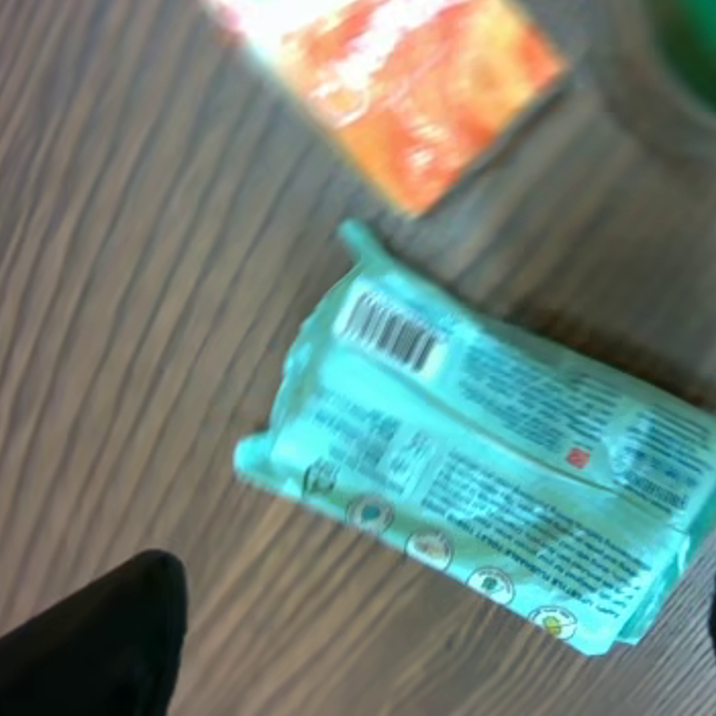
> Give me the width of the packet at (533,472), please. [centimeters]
Roughly 6.6 cm
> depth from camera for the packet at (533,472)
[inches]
Roughly 6.8 in
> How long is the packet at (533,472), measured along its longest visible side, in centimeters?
Roughly 12.1 cm
